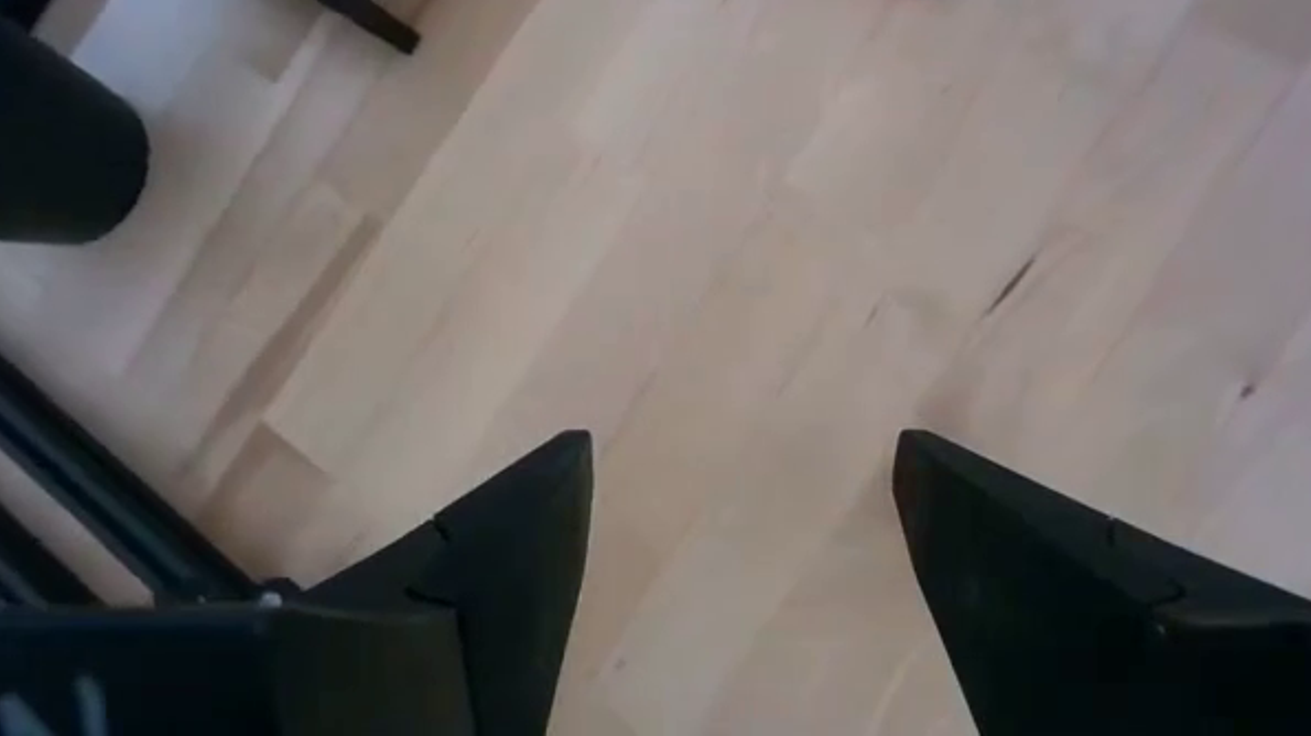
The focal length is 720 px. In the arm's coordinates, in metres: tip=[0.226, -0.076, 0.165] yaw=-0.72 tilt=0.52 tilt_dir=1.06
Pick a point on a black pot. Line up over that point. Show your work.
Black pot: at (56, 133)
Where the gripper would land: (758, 465)
Offset right in the image ≈ -0.295 m
Offset up in the image ≈ 0.142 m
Image right, in the arm's axes = (cos(yaw), sin(yaw)) = (cos(-0.72), sin(-0.72)) = (0.752, -0.659)
Image up, in the arm's axes = (-sin(yaw), cos(yaw)) = (0.659, 0.752)
Move = offset right × image right + offset up × image up = -0.295 × (0.752, -0.659) + 0.142 × (0.659, 0.752) = (-0.128, 0.301) m
New position = tip + move = (0.226, -0.076) + (-0.128, 0.301) = (0.098, 0.225) m
Length of the move = √((-0.128)² + 0.301²) = 0.327 m
Lined up already (within 0.02 m)? 0.327 ≥ 0.02, so no
